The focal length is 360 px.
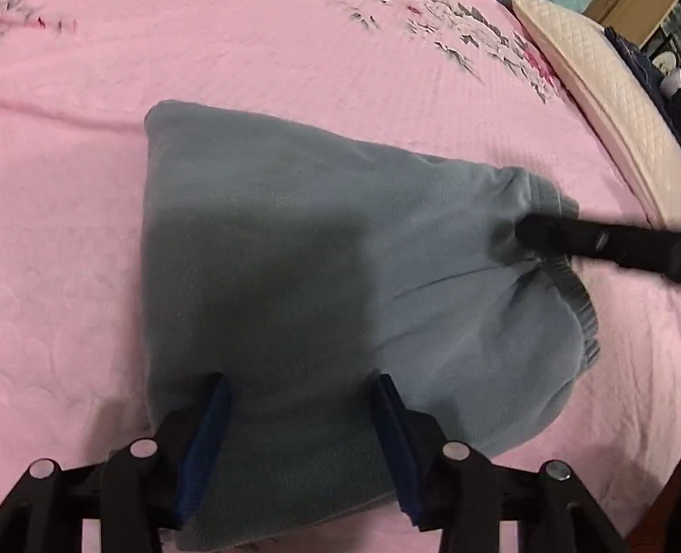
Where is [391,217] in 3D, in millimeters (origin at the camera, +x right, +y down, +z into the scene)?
(23, -27, 159)

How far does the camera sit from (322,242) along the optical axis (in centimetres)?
14.3

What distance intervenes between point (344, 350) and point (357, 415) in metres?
0.025

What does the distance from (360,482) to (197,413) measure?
6.5 cm

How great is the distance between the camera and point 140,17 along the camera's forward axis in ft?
0.640

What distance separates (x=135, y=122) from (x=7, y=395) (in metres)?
0.153

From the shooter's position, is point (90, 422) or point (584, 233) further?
point (584, 233)

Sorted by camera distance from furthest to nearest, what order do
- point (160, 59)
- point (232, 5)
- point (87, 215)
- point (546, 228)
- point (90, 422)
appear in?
point (232, 5)
point (160, 59)
point (546, 228)
point (87, 215)
point (90, 422)

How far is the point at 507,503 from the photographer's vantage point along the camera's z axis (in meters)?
0.064

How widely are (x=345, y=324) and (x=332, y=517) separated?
0.240 ft

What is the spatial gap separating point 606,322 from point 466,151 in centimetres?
17.7

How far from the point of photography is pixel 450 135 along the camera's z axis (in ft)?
0.807

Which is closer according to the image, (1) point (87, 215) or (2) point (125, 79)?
(1) point (87, 215)

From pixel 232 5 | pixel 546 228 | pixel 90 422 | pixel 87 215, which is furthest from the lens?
pixel 232 5

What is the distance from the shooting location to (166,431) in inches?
2.99

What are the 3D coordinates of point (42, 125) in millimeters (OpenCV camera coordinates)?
(-169, -92, 141)

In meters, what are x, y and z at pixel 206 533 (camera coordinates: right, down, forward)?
(-0.043, 0.087, 0.092)

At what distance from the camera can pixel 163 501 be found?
0.056 metres

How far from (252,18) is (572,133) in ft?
1.338

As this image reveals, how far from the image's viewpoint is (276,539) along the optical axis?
0.338 feet

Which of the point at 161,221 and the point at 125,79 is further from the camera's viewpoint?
the point at 125,79

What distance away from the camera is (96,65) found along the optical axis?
0.548ft

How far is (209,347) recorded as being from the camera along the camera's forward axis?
0.117m
